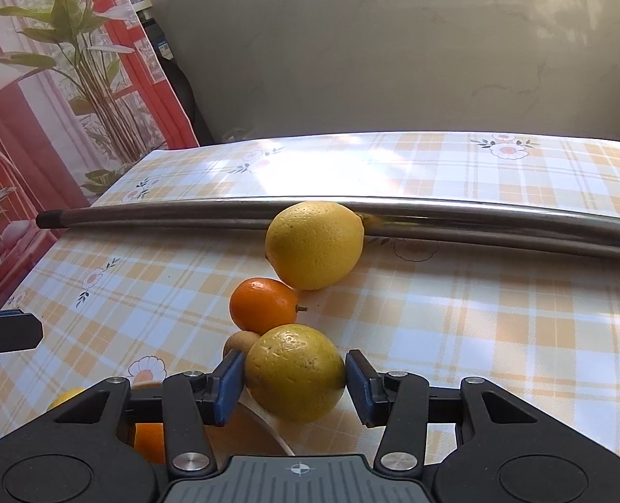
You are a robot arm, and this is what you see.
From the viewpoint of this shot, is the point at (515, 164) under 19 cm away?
nope
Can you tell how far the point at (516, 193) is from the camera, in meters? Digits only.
0.250
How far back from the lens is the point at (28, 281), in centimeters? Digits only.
39.0
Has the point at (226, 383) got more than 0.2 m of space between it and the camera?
nope
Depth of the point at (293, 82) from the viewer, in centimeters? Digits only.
138.2
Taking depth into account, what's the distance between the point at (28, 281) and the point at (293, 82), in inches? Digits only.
51.0
